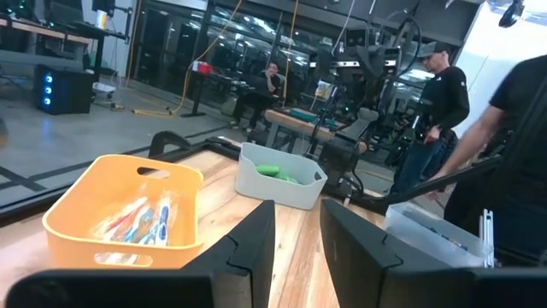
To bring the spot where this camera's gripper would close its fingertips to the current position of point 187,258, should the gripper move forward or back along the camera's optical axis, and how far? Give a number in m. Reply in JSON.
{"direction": "forward", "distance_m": 0.162}

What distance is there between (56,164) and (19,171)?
0.813ft

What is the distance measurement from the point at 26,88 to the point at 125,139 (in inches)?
64.13

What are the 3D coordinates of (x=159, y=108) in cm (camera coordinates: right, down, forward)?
(-191.9, -80.2, 456.5)

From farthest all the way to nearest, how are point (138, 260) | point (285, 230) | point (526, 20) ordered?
1. point (526, 20)
2. point (285, 230)
3. point (138, 260)

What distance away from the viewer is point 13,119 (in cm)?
278.0

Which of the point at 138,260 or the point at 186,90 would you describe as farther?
the point at 186,90

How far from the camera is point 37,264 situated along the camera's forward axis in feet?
0.960

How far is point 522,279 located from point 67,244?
29.9 centimetres

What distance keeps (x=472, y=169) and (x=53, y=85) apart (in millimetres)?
3942

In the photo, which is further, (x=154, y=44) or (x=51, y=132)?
(x=154, y=44)

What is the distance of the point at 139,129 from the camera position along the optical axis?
3.547 m

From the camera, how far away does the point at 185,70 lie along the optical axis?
455.9 centimetres

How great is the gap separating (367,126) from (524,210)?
430mm

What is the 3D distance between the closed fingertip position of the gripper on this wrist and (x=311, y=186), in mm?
496

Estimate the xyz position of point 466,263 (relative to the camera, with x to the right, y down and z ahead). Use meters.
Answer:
(0.361, 0.201, 0.517)

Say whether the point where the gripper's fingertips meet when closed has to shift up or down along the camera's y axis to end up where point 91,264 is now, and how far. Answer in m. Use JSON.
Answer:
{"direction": "down", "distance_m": 0.080}

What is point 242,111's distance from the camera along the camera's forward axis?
4191 millimetres

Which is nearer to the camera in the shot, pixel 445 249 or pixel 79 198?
pixel 79 198

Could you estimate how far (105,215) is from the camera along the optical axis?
1.242 feet

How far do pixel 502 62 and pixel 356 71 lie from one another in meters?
3.779

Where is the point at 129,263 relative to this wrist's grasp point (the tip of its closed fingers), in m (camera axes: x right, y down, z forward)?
(-0.147, 0.081, 0.149)

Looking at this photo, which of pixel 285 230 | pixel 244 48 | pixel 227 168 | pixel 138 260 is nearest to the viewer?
pixel 138 260

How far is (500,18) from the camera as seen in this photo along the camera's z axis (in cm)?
316.6

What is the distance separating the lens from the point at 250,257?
2.44 inches

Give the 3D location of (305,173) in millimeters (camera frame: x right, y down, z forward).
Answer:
(79, 43, 729)

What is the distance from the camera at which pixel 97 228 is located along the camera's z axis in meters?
0.346
